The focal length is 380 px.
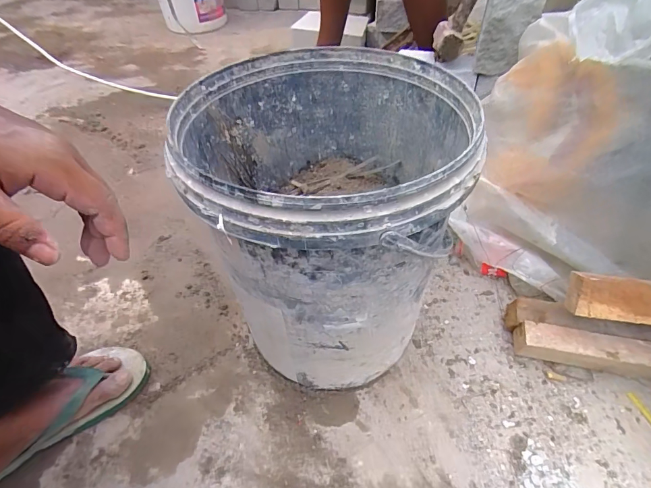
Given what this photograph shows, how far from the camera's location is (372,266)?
344mm

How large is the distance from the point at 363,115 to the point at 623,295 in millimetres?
405

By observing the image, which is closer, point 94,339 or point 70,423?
point 70,423

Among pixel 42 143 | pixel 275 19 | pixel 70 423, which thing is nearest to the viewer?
pixel 42 143

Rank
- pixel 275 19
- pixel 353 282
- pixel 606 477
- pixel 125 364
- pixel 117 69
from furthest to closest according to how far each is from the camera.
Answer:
pixel 275 19 → pixel 117 69 → pixel 125 364 → pixel 606 477 → pixel 353 282

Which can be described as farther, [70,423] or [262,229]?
[70,423]

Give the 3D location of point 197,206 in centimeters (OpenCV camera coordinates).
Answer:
(-10.7, -3.2, 31.9)

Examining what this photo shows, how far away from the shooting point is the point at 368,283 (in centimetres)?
36.3

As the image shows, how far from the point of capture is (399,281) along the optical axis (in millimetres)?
379

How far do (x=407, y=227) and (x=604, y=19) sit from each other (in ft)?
1.240

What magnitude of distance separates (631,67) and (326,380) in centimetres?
55.2

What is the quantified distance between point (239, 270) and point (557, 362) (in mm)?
482

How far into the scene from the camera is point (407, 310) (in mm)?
446

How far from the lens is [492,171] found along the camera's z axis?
0.624m

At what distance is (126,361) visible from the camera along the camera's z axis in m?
0.583

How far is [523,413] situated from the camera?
1.704 feet

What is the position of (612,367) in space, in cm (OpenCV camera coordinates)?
(40.3, 17.3, 52.8)

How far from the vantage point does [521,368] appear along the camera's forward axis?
0.562 metres

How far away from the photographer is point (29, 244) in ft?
0.777

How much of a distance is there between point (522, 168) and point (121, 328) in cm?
70.8

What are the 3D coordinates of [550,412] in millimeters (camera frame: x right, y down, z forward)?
(309, 231, 518)

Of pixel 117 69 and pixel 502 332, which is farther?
pixel 117 69

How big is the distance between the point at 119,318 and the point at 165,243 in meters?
0.184
